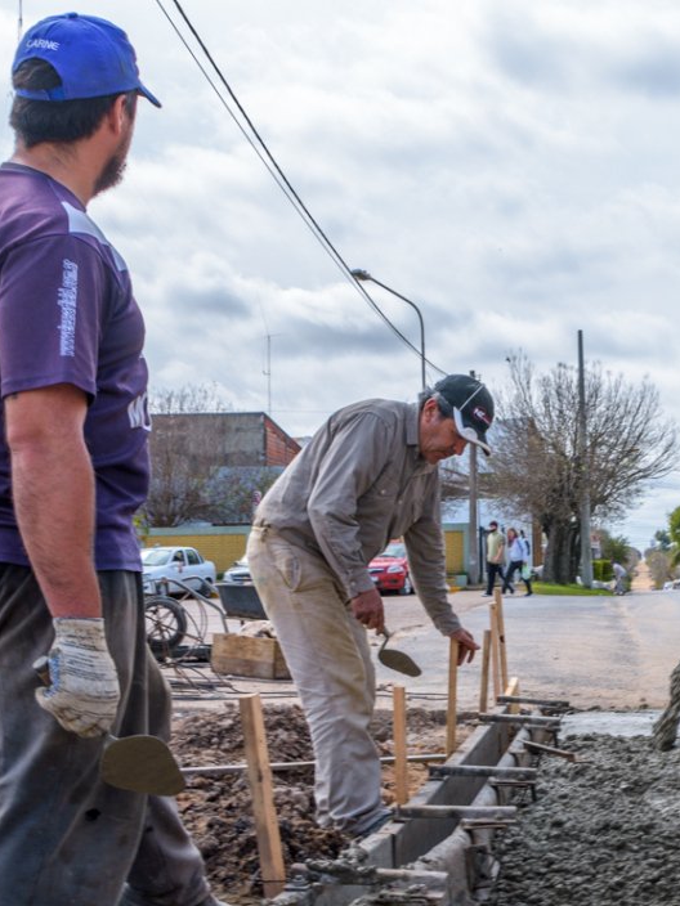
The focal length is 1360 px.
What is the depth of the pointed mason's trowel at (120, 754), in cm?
250.4
